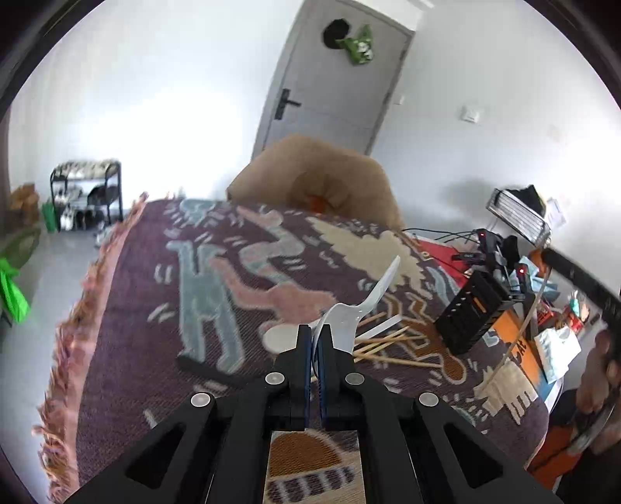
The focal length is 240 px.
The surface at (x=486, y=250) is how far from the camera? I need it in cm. 54.4 cm
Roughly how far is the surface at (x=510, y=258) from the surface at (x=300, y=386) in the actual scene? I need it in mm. 845 mm
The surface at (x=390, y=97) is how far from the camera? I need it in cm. 140.9 cm
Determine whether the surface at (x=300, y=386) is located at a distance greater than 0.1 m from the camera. no
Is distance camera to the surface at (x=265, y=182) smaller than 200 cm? yes
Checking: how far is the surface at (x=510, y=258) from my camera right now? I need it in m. 0.594 m
